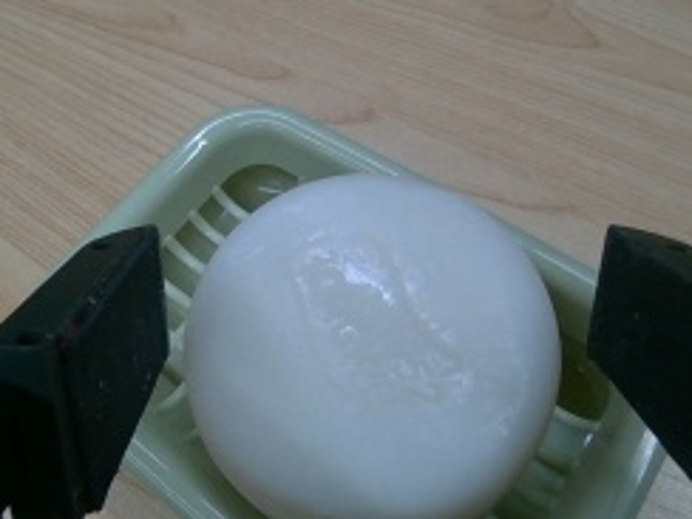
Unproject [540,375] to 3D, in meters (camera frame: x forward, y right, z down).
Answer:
(0.100, 0.031, 0.019)

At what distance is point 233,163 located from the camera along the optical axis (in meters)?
0.154

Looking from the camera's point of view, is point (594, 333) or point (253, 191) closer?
point (594, 333)

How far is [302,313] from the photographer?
103 mm

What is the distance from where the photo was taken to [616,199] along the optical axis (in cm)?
17.2

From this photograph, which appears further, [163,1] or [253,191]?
[163,1]

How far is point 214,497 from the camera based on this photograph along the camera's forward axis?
0.360ft

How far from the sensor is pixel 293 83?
199mm

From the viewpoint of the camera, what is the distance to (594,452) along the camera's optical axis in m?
0.116

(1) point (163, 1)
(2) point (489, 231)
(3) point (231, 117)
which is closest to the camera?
(2) point (489, 231)

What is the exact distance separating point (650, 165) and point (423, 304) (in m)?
0.109

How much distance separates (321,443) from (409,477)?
0.014 metres

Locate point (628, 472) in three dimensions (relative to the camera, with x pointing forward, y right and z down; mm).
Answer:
(109, 49, 37)

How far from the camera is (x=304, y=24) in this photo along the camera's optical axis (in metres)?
0.211

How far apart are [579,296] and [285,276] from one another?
0.061m

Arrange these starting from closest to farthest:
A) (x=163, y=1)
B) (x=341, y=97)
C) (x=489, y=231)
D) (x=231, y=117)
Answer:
(x=489, y=231) < (x=231, y=117) < (x=341, y=97) < (x=163, y=1)

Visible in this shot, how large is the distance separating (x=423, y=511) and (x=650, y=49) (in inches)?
6.66

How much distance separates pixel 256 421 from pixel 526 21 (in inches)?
6.61

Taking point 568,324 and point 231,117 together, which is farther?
point 231,117

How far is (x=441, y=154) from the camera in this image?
0.182m

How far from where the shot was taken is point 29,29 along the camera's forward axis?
0.219 m

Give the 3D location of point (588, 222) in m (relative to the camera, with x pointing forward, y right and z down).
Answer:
(0.169, 0.066, -0.010)

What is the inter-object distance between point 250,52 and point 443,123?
0.071m
